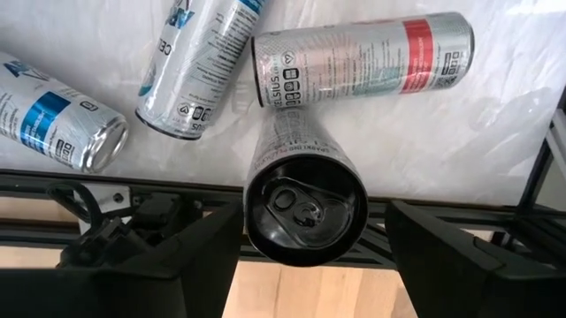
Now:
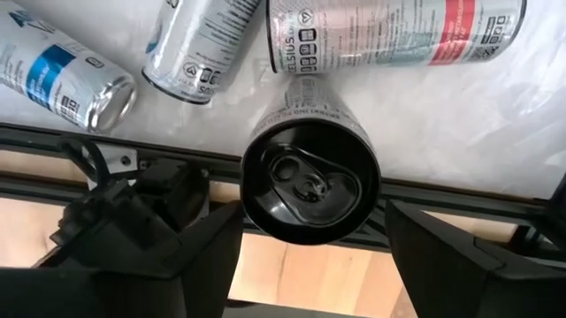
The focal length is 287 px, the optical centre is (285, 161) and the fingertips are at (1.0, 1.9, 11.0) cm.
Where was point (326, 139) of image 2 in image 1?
[318, 171]
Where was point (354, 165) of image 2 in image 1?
[344, 191]
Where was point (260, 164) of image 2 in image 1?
[261, 197]
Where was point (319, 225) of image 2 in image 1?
[316, 247]
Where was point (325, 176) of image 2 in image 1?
[320, 203]
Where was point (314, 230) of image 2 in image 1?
[312, 252]
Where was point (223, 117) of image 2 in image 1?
[213, 149]
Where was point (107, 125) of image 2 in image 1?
[100, 164]
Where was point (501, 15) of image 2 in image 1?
[455, 51]
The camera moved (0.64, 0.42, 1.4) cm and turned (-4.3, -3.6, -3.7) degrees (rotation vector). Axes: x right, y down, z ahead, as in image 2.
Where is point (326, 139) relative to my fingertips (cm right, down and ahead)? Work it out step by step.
In image 1: (318, 171)
Lens distortion: small
Without the rotation = (318, 171) rotated by (4.3, 3.6, 3.7) degrees = (336, 152)
Shift in y = 152 - 139 = 13 px
Pixels from centre = 152 - 161 = -9 px
Depth = (focal length * move down - pixels from centre * move ahead) / shift = (287 * 0.42 - (-9) * 1.4) / 13 = (120.54 - (-12.6)) / 13 = 133.14 / 13 = 10.2 cm
Right of the camera = (x - centre x) * depth / focal length = (326 - 285) * 10.2 / 287 = 1.5 cm
Down from the camera = (y - centre y) * depth / focal length = (139 - 161) * 10.2 / 287 = -0.8 cm
Offset = (right, down, depth) - fingertips = (1.5, -0.8, 10.2) - (1.0, 1.9, 11.0) = (0.5, -2.7, -0.8) cm
Between the fingers? no
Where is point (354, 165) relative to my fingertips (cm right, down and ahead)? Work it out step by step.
In image 1: (344, 191)
Lens distortion: small
Without the rotation = (344, 191) rotated by (4.3, 3.6, 3.7) degrees = (361, 174)
Shift in y = 174 - 165 = 9 px, too small to triangulate
Estimated depth: about 10.8 cm
Right of the camera = (x - centre x) * depth / focal length = (354 - 285) * 10.8 / 287 = 2.6 cm
Down from the camera = (y - centre y) * depth / focal length = (165 - 161) * 10.8 / 287 = 0.2 cm
Offset = (right, down, depth) - fingertips = (2.6, 0.2, 10.8) - (1.0, 1.9, 11.0) = (1.6, -1.7, -0.2) cm
Between the fingers? maybe
